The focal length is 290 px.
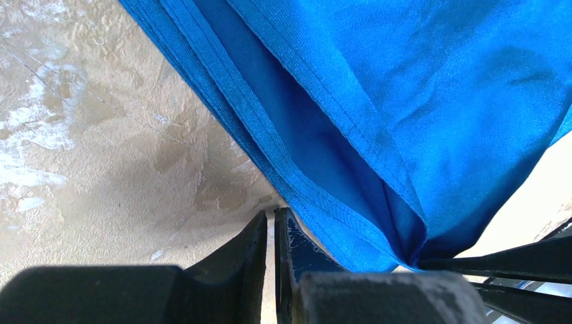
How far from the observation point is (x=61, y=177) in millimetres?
104

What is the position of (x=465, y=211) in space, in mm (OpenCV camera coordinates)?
(116, 31, 191)

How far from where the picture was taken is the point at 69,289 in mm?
33

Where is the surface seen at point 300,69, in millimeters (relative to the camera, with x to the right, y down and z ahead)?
(4, -38, 114)

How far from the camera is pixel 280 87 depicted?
0.12m

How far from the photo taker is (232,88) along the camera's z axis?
0.359ft

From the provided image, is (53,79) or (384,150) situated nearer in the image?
(53,79)

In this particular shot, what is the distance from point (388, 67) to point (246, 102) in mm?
69

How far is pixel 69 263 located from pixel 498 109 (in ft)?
0.76

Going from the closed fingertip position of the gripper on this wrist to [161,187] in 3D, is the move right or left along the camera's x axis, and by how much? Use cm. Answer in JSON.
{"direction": "left", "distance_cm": 4.6}

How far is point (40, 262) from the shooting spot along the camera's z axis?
11.5cm

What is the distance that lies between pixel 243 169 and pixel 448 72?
0.11m

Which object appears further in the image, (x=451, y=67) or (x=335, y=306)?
(x=451, y=67)

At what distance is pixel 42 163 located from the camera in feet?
0.33

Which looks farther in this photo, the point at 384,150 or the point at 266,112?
the point at 384,150

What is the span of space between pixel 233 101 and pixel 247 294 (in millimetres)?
70

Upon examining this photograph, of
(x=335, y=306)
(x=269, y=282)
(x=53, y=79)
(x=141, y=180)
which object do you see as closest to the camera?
(x=335, y=306)

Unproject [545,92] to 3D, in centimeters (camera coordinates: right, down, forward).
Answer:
(15.3, -4.3, 17.1)

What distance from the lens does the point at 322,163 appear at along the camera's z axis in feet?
0.47

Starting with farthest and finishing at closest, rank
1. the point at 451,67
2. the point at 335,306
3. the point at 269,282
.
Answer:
the point at 269,282 > the point at 451,67 > the point at 335,306

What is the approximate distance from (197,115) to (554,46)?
0.19m

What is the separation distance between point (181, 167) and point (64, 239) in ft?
0.18

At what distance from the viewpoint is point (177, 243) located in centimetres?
13.7

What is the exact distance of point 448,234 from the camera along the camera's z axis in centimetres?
19.4

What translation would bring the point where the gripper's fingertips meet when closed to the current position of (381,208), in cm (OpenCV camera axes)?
(5.9, 0.0, 1.6)

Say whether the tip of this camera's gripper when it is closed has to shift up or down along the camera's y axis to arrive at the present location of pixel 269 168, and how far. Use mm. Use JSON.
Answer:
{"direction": "up", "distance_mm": 23}

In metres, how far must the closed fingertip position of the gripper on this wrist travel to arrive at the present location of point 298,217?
0.02
